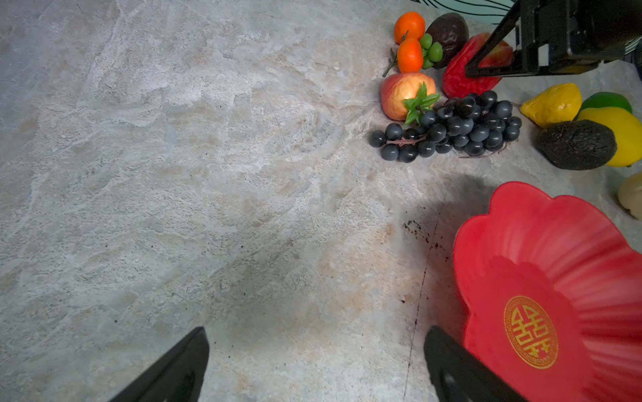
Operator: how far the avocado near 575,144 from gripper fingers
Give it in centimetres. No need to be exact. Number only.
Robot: 42
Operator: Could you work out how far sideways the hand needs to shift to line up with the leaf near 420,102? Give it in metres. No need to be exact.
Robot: 0.12 to the right
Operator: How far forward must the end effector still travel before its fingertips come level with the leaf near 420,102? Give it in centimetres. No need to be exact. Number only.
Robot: 21
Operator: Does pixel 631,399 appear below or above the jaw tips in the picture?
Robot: below
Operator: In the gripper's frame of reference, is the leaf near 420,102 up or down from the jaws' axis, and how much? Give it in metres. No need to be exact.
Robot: 0.07 up
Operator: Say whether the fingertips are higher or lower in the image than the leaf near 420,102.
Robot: lower
